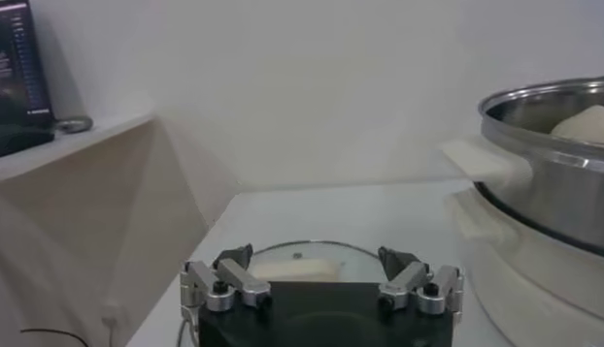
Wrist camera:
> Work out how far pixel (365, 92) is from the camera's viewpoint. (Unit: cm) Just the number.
61.9
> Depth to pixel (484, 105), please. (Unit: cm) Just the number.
32.0
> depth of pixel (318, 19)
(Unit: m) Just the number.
0.584
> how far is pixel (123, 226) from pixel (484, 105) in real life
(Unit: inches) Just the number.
33.6
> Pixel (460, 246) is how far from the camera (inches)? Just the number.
17.8
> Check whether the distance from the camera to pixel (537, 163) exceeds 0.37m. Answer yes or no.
No
